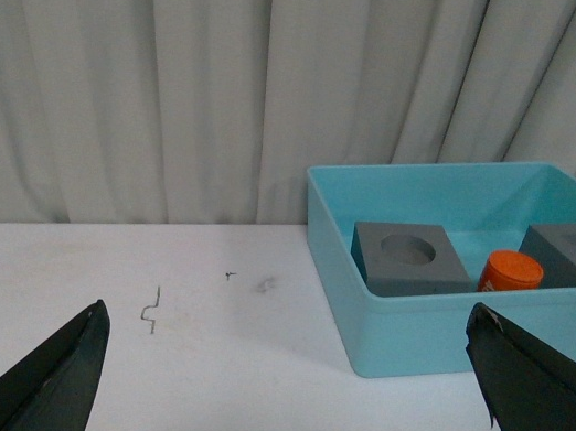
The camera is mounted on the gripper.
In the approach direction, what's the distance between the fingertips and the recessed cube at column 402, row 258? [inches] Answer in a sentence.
The remaining forward travel before the fingers are even with the recessed cube at column 402, row 258 is 10.4 inches.
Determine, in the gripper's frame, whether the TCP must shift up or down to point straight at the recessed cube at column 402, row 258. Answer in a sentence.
To aim directly at the recessed cube at column 402, row 258, the end effector must shift, in its own frame, down.
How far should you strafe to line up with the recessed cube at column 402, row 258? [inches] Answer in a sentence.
To be in line with the recessed cube at column 402, row 258, the fingertips should slide 5.8 inches to the right.
